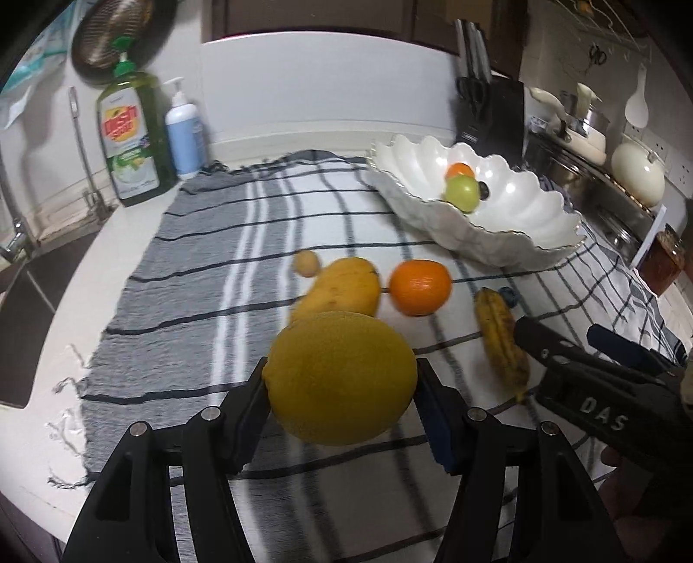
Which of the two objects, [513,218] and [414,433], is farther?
[513,218]

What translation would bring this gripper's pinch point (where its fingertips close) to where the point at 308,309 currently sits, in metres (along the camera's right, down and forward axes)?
(-0.022, -0.025, 0.034)

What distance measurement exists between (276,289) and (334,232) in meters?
0.096

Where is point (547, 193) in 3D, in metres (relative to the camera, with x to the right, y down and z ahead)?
(0.300, -0.148, 0.286)

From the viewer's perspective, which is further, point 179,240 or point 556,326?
point 179,240

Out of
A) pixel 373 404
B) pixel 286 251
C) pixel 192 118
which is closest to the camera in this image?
pixel 373 404

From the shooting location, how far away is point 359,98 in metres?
0.410

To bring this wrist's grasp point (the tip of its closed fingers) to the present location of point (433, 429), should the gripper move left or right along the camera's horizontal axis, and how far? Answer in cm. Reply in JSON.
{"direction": "right", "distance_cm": 3.1}

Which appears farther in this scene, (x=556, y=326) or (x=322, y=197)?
(x=322, y=197)

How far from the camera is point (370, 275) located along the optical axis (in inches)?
7.12

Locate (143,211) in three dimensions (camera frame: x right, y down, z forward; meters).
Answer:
(-0.307, -0.127, 0.311)

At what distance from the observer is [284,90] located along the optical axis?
1.199 feet

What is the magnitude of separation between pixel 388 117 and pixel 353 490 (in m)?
0.580

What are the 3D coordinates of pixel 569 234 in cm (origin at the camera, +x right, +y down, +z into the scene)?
(27.2, -7.1, 22.8)

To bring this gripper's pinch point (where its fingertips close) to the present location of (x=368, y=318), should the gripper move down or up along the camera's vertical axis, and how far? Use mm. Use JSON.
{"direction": "up", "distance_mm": 26}

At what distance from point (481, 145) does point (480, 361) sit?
0.446m

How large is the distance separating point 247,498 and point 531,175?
0.498 m

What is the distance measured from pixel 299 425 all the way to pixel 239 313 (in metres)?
0.132

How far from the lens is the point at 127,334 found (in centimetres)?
16.8

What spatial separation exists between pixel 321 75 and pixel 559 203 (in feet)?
1.454

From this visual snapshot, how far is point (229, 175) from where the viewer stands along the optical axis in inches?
13.33

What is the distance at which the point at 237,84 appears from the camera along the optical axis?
330mm

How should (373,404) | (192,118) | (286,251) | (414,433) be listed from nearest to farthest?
(373,404) → (414,433) → (286,251) → (192,118)

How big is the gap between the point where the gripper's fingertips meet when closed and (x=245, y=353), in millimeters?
79

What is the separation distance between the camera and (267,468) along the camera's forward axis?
0.122 metres

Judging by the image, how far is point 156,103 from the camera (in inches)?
9.68

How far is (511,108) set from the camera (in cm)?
34.8
